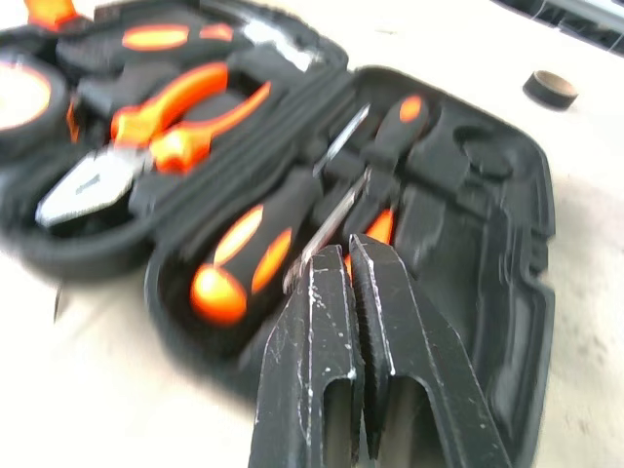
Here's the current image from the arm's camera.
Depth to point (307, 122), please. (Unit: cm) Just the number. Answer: 19.8
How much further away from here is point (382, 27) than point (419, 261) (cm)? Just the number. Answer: 19.8
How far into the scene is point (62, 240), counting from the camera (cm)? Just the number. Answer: 13.2
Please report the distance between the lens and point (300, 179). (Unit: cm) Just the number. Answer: 17.4
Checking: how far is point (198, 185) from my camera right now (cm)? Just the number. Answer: 14.9
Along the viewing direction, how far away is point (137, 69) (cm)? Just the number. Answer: 19.6
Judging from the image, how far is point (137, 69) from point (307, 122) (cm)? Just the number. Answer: 9.2
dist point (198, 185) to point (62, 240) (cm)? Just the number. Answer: 5.1
